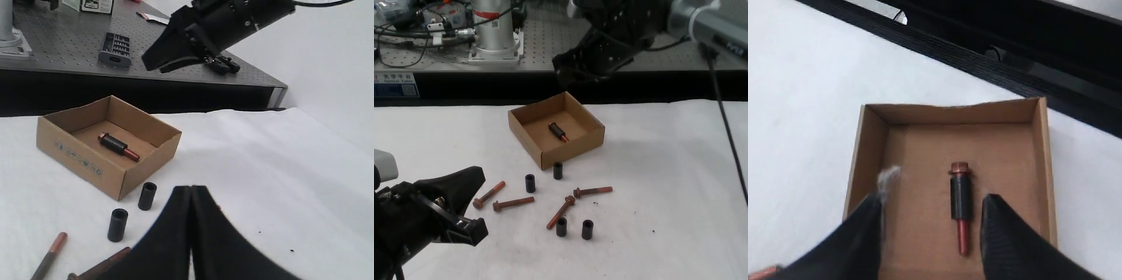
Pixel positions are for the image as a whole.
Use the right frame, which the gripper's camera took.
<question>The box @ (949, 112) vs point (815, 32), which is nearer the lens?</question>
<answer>box @ (949, 112)</answer>
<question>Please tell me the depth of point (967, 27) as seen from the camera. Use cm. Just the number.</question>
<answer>28.7</answer>
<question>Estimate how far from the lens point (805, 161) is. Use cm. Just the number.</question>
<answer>29.9</answer>
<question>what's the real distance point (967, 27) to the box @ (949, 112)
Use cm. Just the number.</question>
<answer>9.0</answer>
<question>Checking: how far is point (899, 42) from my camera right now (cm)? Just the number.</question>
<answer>32.5</answer>
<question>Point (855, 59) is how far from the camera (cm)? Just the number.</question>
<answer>32.5</answer>
